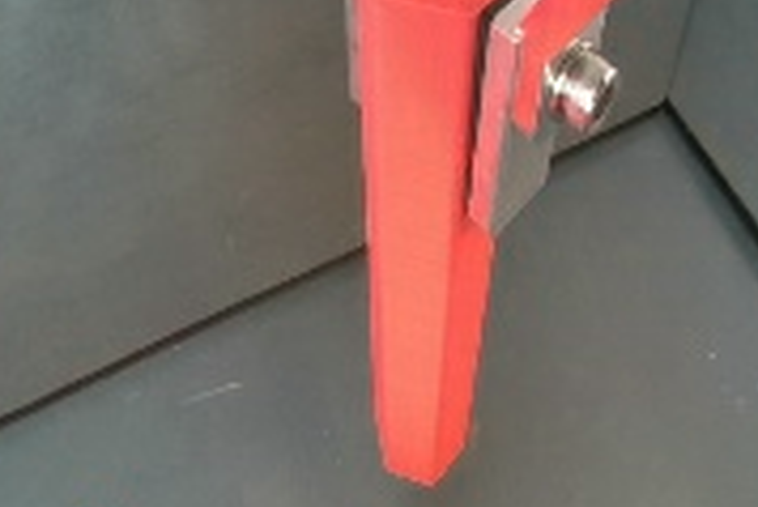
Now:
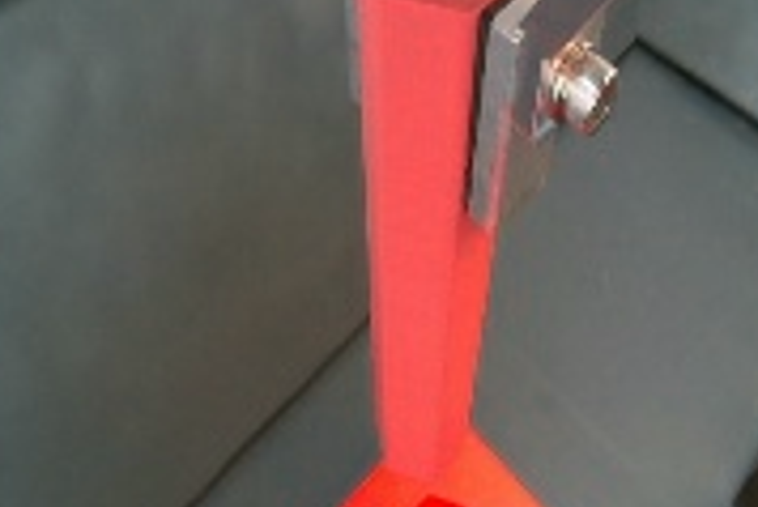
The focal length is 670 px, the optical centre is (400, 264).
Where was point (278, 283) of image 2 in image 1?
[21, 271]
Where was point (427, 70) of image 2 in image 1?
moved
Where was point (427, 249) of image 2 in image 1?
moved
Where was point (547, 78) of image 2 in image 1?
moved
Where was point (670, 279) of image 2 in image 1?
[569, 468]
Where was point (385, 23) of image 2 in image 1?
moved
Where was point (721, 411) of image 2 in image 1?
out of view
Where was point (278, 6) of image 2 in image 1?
out of view
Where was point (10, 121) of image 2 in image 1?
out of view
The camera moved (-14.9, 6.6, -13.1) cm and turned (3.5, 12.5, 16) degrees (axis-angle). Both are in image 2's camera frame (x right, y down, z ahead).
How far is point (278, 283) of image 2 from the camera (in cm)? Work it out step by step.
Same point in image 1: (21, 271)
Lens distortion: small
Corrected for the turn = (21, 271) rotated by (-3.5, -12.5, -16) degrees = (-178, 462)
Disparity in x = -178 - 278 = -456 px
Pixels from centre = -178 - 400 = -578 px
Depth = (focal length * move right - pixels from centre * move ahead) / disparity = (670 * (-14.9) - (-578) * (-13.1)) / (-456) = (-9983 - 7571.8) / (-456) = -17554.8 / (-456) = 38.5 cm
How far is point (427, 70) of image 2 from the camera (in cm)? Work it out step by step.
Same point in image 1: it moved, so can't triangulate
Estimated depth ~ 12.7 cm
